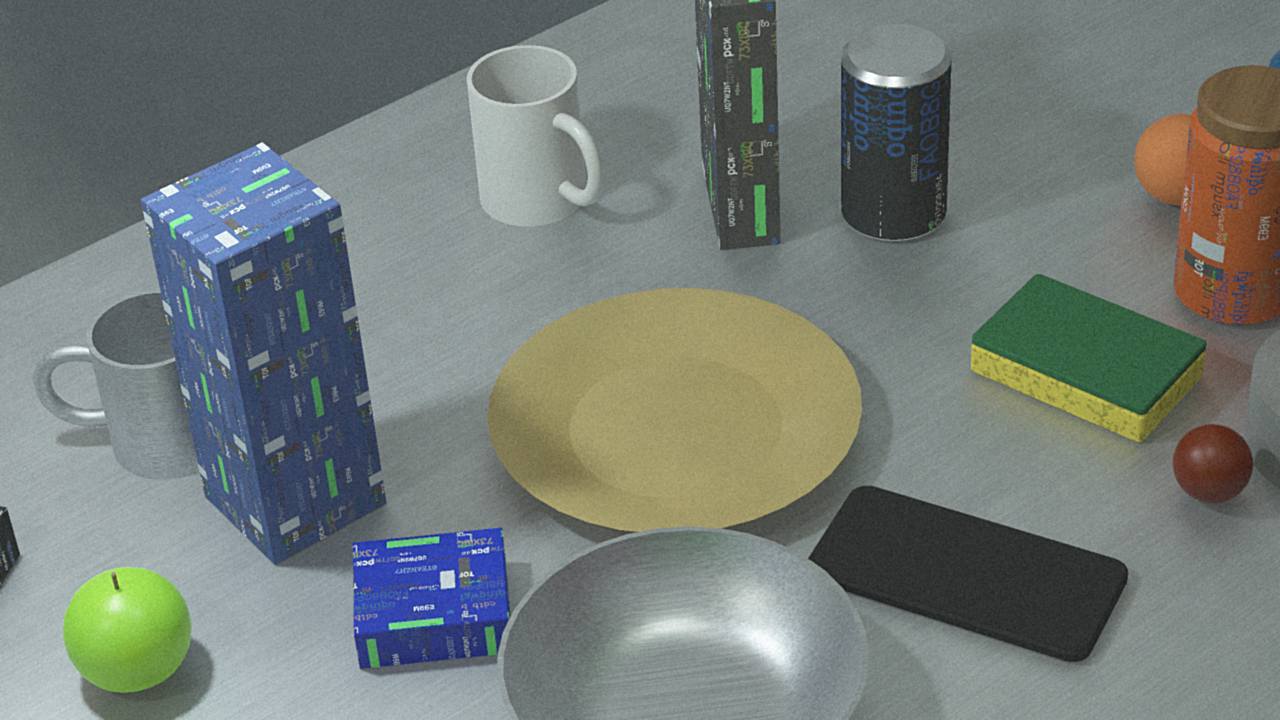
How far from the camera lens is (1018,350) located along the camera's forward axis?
1.471 m

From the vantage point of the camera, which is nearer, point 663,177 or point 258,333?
point 258,333

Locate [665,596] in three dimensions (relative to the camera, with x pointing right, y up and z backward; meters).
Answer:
(0.013, -0.124, -1.349)

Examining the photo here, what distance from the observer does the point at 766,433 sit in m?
1.462

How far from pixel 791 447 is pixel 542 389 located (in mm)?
151

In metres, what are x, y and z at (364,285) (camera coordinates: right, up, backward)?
(-0.170, 0.046, -1.592)

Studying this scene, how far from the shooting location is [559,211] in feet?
5.345

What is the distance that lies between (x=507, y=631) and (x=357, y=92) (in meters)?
2.000

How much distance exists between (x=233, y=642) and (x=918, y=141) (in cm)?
50.8

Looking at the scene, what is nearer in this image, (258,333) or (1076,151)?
(258,333)

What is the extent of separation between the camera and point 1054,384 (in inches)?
57.49

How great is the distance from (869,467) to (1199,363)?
0.201 m

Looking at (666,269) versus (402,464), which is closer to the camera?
(402,464)

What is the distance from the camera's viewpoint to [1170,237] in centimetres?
158.8

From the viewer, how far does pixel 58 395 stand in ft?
5.005

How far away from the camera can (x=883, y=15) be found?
5.900 ft

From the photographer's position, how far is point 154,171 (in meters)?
3.112
